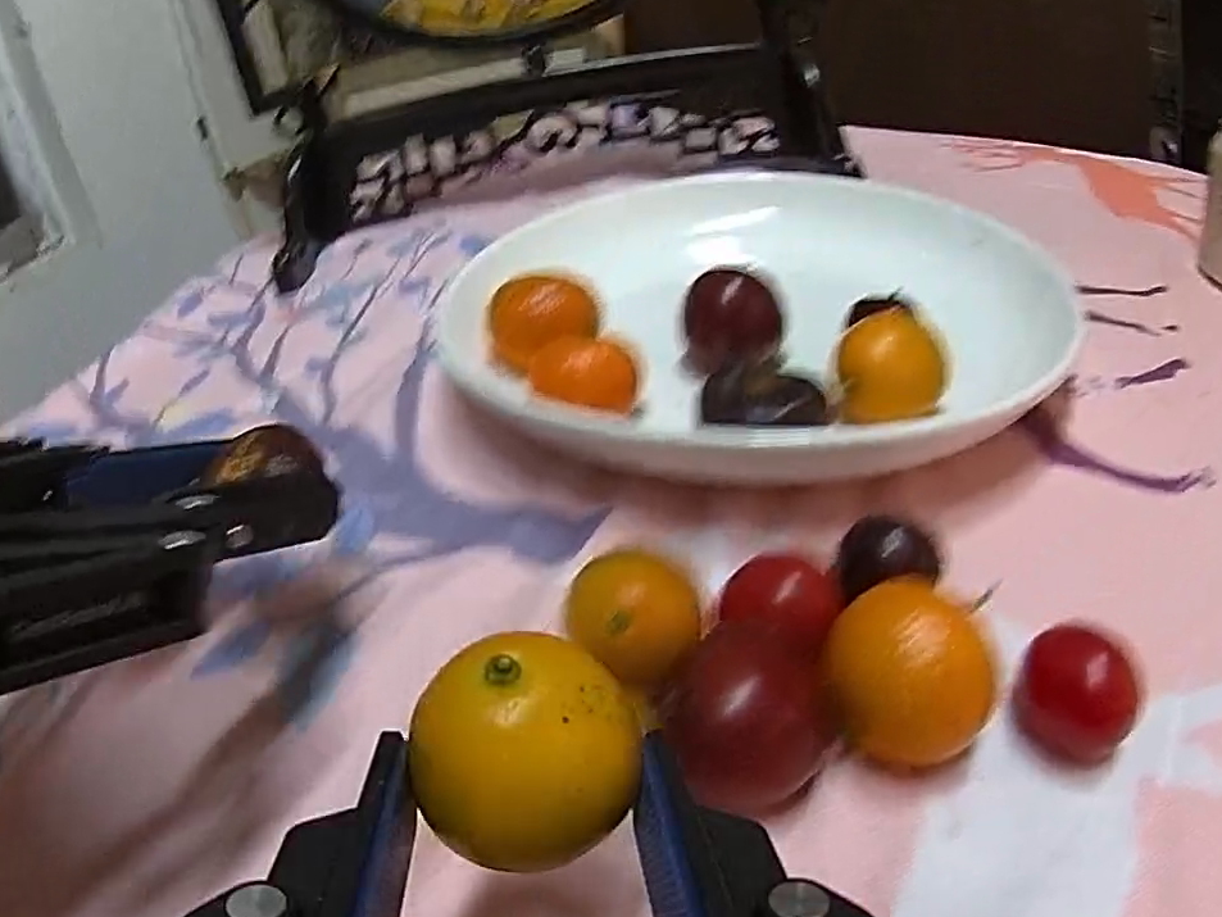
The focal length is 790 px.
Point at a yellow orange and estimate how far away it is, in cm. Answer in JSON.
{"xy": [526, 748], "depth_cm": 10.2}
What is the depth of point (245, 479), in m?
0.181
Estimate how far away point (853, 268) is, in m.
0.330
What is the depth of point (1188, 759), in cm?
13.3
